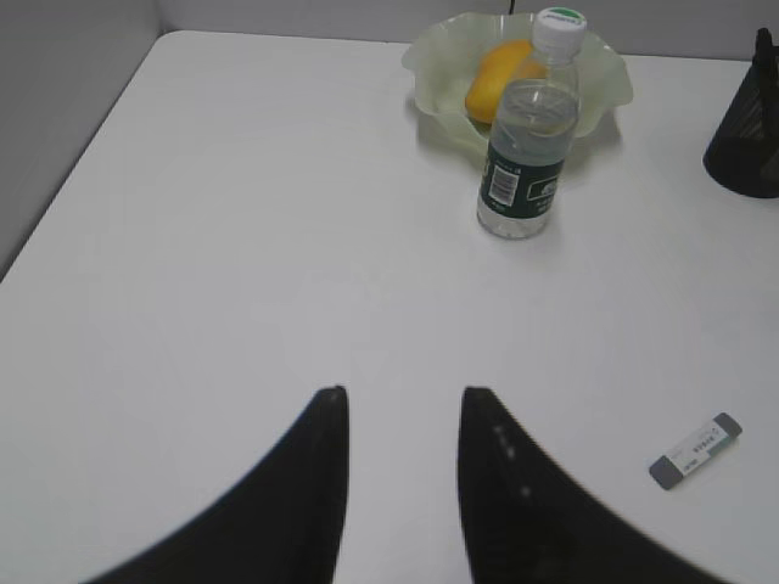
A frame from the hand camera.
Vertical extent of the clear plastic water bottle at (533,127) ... 6.7 inches
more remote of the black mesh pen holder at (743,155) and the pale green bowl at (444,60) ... the pale green bowl
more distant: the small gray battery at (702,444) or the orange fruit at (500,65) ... the orange fruit
